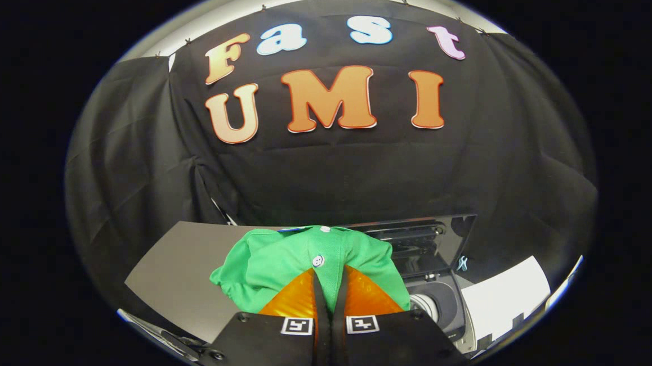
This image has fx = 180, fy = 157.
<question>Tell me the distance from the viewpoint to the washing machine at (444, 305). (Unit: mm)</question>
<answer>323mm.</answer>
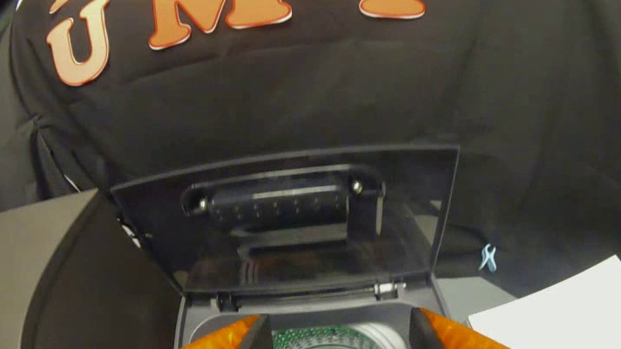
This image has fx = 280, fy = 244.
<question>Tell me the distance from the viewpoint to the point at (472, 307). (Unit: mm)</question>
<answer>1026mm.</answer>
